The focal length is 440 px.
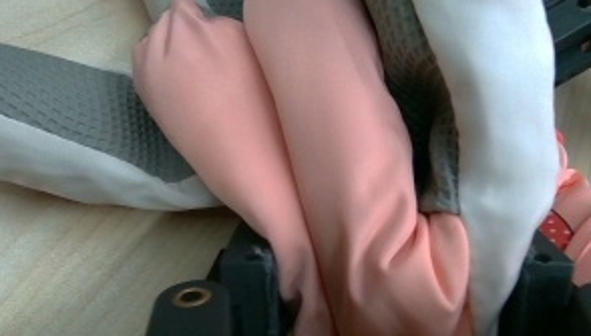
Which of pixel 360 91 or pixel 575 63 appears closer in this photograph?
pixel 360 91

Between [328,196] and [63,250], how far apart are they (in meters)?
0.06

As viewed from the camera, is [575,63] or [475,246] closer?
[475,246]

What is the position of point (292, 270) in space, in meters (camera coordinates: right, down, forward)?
(0.000, 0.017, 0.074)

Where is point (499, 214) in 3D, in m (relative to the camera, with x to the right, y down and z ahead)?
(0.032, 0.007, 0.065)

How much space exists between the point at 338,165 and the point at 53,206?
65 mm

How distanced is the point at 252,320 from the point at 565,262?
0.05 m

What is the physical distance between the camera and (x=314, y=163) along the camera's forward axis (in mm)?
71

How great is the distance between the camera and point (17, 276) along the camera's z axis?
89 mm

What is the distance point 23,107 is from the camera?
76mm

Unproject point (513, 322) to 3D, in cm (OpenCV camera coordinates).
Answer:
(3.6, 2.5, 6.7)

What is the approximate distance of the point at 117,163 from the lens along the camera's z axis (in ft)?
0.28

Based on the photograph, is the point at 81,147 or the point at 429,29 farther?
the point at 81,147

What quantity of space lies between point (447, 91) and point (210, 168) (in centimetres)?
4.1

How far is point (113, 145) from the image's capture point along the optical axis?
80mm

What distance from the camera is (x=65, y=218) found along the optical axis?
96mm

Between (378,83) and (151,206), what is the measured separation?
0.06m

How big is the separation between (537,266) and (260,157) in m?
0.05

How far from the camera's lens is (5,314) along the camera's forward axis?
86 millimetres

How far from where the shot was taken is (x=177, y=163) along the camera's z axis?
0.08 metres

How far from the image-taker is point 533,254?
69mm
